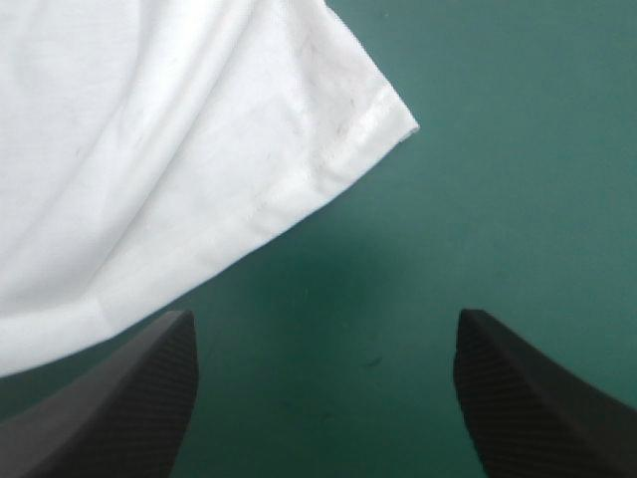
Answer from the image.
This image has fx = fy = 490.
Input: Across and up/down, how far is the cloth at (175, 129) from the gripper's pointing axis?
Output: 6.4 centimeters left, 3.2 centimeters up
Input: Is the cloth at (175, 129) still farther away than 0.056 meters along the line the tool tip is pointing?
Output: yep
